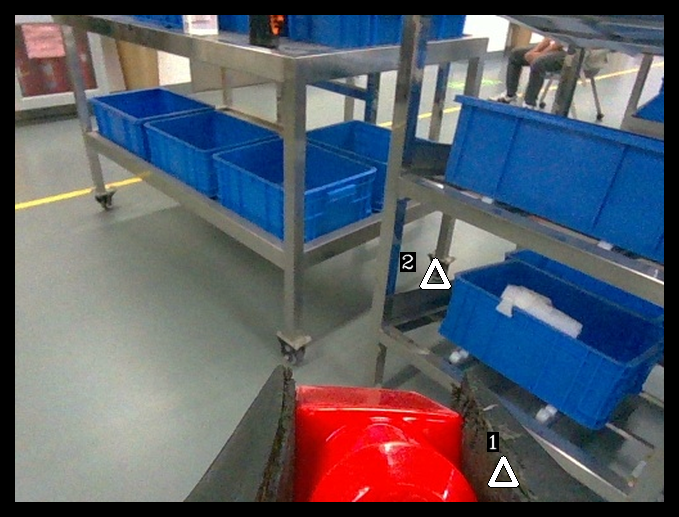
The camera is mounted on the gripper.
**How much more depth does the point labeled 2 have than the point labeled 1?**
2.005 m

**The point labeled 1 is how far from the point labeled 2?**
2.036 m

